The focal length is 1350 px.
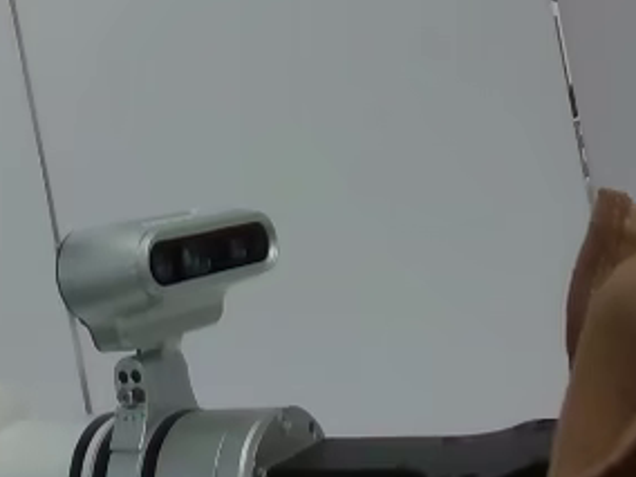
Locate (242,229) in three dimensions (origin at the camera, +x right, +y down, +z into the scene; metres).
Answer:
(-0.033, -0.004, 0.599)

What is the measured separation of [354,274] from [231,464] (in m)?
0.454

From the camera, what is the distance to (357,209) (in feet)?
3.269

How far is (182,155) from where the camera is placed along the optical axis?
0.945 metres

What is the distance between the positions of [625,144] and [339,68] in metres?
0.218

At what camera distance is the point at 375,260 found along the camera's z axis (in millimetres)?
1003

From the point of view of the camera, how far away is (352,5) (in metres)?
0.988

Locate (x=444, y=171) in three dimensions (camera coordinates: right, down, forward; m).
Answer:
(0.095, -0.051, 1.021)

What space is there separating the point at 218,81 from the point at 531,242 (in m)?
0.277

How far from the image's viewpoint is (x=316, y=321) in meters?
0.988

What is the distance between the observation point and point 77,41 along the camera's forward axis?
35.98 inches

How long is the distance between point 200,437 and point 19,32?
427 millimetres

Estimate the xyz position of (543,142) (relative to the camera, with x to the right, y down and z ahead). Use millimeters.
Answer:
(172, -74, 1050)

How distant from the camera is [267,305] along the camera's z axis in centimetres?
97.3

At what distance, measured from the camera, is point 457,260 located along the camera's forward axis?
40.47 inches

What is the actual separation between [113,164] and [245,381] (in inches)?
7.17

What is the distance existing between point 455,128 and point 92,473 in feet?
1.688

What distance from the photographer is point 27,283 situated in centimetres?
91.0
